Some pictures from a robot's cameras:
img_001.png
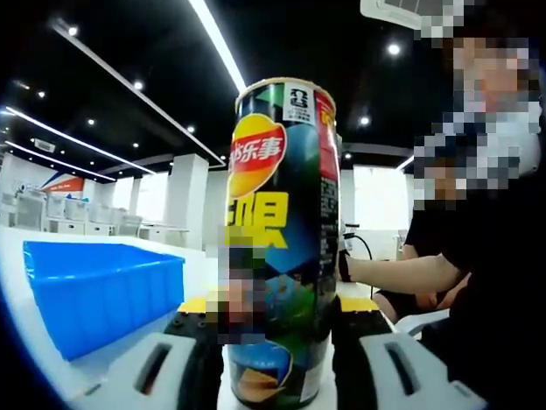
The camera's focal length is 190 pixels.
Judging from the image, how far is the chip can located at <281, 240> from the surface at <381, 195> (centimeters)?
486.6 cm
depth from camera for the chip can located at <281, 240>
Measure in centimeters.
7.0 cm
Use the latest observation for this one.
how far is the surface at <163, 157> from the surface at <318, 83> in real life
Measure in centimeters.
456.8 cm
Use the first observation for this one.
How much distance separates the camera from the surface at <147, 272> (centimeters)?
15.8 cm
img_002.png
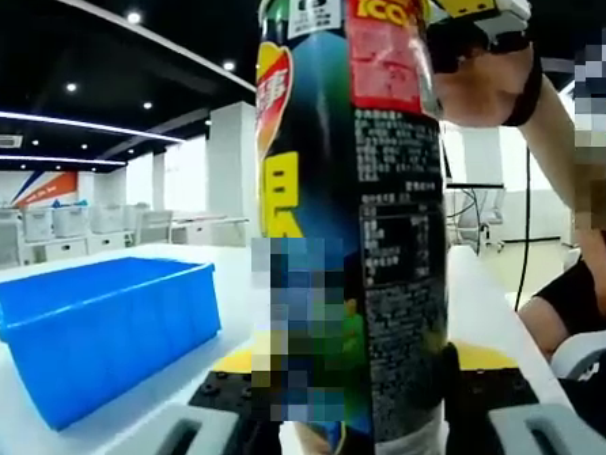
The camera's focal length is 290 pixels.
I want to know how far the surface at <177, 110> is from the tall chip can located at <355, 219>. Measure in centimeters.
564.7 cm
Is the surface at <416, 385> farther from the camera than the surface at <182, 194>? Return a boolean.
False
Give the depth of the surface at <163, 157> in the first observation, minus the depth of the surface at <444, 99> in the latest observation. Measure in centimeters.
440.9 cm
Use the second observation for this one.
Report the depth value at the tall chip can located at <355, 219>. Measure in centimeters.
6.8 cm
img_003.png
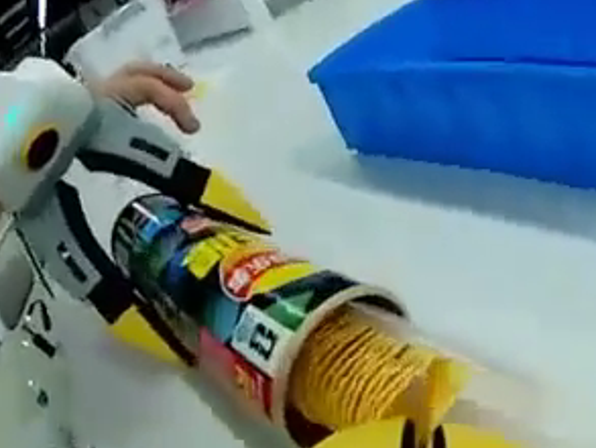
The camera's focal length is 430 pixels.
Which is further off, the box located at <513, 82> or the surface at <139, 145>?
The surface at <139, 145>
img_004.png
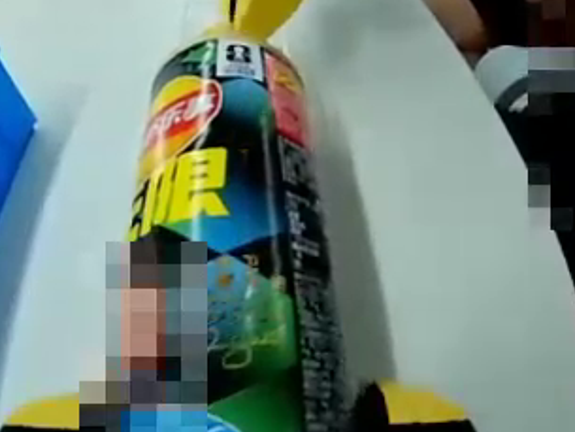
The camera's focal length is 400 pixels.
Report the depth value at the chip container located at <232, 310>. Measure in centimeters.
8.5 cm
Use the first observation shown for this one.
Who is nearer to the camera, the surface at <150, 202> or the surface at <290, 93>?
The surface at <290, 93>
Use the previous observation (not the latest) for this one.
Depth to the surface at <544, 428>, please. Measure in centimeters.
12.4 cm
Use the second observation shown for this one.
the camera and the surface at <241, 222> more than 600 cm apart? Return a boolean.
False
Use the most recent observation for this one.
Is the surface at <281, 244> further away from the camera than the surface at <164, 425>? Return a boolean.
True
